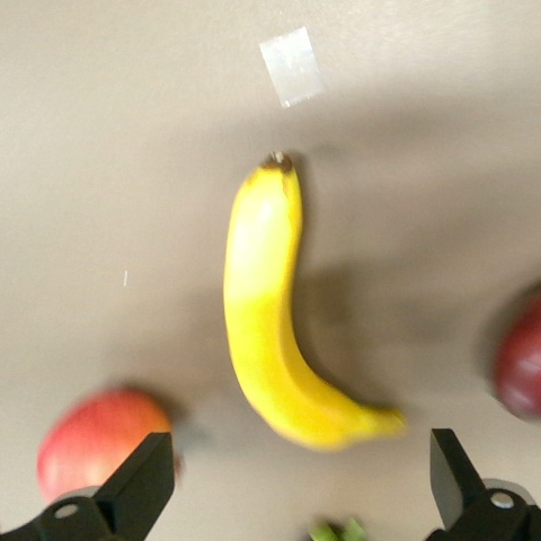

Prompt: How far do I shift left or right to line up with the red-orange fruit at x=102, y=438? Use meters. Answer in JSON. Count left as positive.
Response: {"left_m": 0.131}

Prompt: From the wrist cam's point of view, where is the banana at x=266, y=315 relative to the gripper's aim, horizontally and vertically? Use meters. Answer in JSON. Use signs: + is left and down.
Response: {"left_m": 0.023, "down_m": -0.037}

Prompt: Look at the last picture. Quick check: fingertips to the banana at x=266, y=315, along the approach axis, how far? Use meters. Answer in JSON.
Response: {"estimate_m": 0.062}

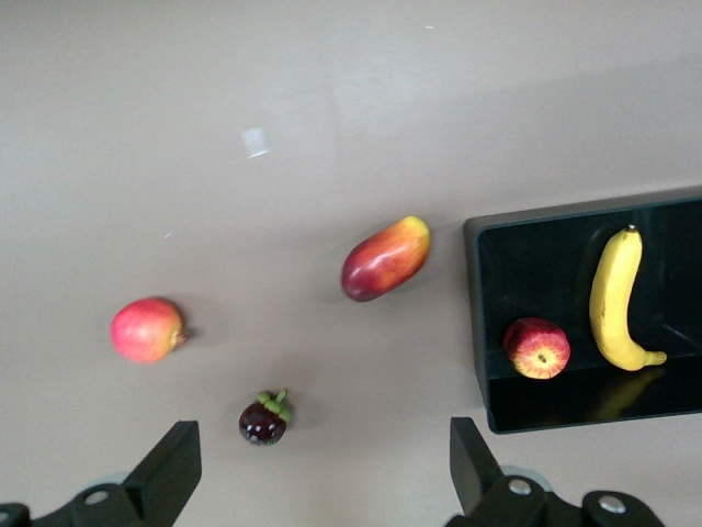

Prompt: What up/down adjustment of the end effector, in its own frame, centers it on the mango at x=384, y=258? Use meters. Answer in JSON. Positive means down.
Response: {"down_m": -0.046}

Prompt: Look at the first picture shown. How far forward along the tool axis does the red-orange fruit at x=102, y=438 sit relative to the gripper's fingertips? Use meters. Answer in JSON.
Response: {"estimate_m": 0.097}

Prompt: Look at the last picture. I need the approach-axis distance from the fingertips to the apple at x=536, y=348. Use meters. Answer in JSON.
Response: {"estimate_m": 0.320}

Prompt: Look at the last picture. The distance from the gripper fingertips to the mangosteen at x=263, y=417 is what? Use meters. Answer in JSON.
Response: {"estimate_m": 0.413}

